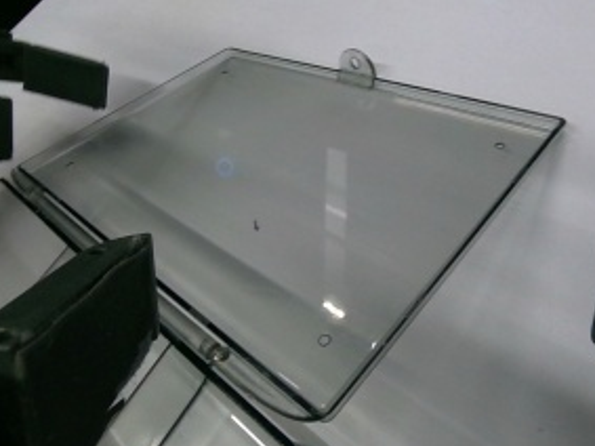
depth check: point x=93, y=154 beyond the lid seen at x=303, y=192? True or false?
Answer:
True
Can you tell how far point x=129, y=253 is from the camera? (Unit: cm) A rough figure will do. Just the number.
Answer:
8
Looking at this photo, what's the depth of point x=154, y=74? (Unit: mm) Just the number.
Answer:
289
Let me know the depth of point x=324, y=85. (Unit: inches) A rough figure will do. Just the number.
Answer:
8
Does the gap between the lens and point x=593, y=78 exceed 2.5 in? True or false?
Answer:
True
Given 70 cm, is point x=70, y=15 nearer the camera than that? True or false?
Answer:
True
